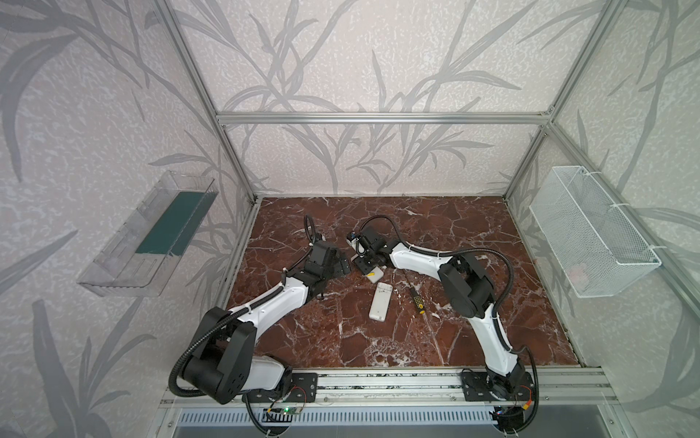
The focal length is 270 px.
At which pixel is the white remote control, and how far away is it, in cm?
(381, 300), 91.9 cm
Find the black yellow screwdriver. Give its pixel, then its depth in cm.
(419, 303), 89.5 cm
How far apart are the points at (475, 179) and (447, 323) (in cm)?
67.6
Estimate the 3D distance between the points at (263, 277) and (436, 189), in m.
0.846
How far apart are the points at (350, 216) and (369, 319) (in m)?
0.458
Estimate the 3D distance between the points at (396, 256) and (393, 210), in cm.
50.7
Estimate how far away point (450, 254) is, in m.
0.609
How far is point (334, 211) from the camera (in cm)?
119.7
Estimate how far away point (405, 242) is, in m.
0.735
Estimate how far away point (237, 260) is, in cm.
106.1
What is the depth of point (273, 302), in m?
0.531
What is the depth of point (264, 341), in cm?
84.4
